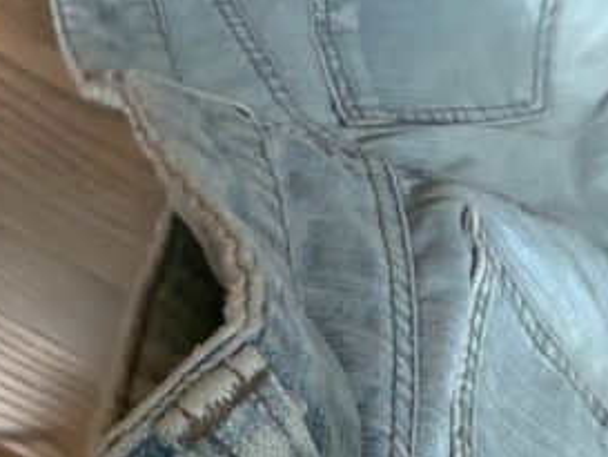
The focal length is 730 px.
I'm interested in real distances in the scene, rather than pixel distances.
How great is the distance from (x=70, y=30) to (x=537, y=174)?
0.23 m

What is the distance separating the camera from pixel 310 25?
34.1cm

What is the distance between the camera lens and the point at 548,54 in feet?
1.19

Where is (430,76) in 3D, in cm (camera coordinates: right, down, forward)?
(6.1, -7.2, 35.7)

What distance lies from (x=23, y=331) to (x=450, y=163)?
22.6 cm

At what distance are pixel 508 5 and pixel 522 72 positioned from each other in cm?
3.2

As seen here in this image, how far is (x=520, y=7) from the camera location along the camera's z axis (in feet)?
1.17

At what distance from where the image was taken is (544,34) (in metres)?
0.36

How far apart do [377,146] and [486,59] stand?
68mm

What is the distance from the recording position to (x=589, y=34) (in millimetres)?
365

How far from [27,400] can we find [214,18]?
0.21 metres

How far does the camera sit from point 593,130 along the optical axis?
374 millimetres

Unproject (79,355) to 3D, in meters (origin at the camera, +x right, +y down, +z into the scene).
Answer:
(-0.113, 0.064, 0.356)

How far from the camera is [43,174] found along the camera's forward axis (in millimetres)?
338

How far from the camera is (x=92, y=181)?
34.2cm

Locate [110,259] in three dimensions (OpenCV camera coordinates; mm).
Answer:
(-94, 16, 350)

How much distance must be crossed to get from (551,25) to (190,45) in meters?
0.17

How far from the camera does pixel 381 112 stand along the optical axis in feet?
1.16
